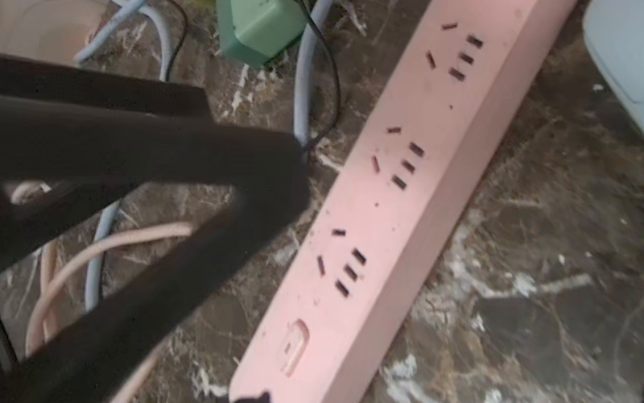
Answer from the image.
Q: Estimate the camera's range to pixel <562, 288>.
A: Pixel <562, 288> sits about 17 cm away.
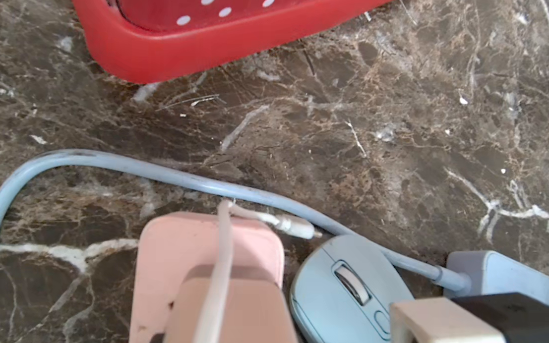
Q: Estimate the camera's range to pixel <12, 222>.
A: Pixel <12, 222> sits about 14 cm away.
